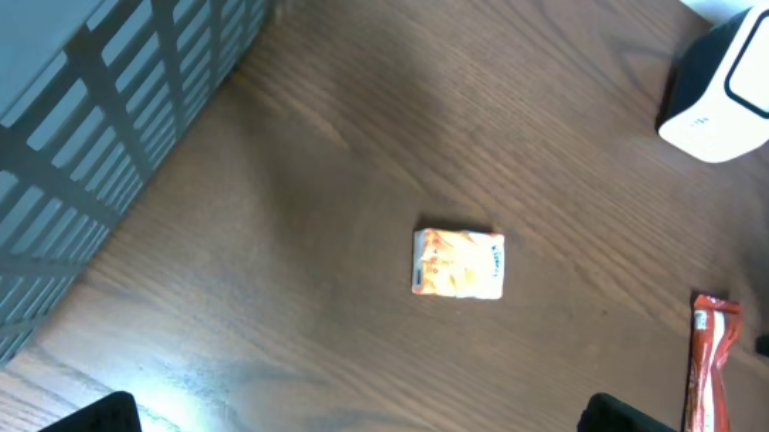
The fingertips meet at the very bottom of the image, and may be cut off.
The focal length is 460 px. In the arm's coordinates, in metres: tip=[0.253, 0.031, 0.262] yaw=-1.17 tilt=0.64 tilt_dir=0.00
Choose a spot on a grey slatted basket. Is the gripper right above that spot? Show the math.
Grey slatted basket: at (3, 235)
Spot straight below the gripper: (257, 343)
Gap right in the image ≈ -0.109 m
Gap up in the image ≈ 0.050 m
Image right, in the arm's axes = (cos(yaw), sin(yaw)) = (cos(-1.17), sin(-1.17)) = (0.390, -0.921)
Image up, in the arm's axes = (-sin(yaw), cos(yaw)) = (0.921, 0.390)
Move = gap right × image right + gap up × image up = -0.109 × (0.390, -0.921) + 0.050 × (0.921, 0.390) = (0.004, 0.120) m
Target = tip + move = (0.253, 0.031) + (0.004, 0.120) = (0.257, 0.151) m
Distance to move = √(0.004² + 0.120²) = 0.120 m
Lined up (within 0.02 m)? 0.120 ≥ 0.02, so no
